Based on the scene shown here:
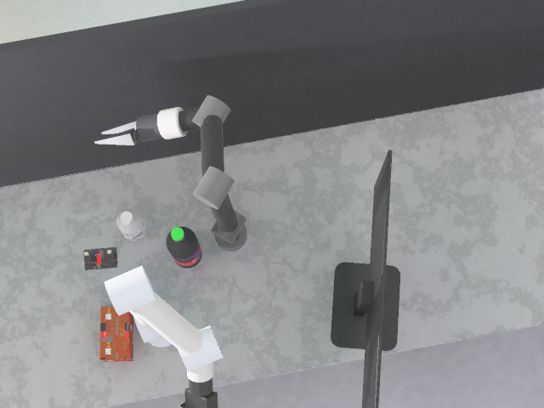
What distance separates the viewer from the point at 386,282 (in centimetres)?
281.9

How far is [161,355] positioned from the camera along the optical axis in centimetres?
279.3

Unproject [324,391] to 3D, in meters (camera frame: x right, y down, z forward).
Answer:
(0.164, 0.588, 3.428)

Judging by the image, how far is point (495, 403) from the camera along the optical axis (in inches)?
134.60

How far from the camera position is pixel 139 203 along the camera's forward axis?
2874mm

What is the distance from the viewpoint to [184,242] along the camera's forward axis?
2612mm

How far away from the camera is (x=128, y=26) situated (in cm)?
246.0

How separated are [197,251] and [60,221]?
15.90 inches

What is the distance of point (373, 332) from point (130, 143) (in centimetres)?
69.9

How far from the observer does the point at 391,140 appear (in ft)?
9.534

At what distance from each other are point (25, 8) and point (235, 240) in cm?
138.0

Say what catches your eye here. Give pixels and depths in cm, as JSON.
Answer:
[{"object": "card", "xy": [100, 258], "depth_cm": 284.3}]

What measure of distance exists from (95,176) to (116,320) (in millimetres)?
406

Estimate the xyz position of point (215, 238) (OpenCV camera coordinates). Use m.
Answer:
(-0.146, 0.089, 2.822)

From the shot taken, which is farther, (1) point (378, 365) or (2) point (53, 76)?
(2) point (53, 76)

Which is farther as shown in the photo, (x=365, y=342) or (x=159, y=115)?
(x=365, y=342)

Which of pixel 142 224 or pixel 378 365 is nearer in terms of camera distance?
pixel 378 365

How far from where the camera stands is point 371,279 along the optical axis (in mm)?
2621
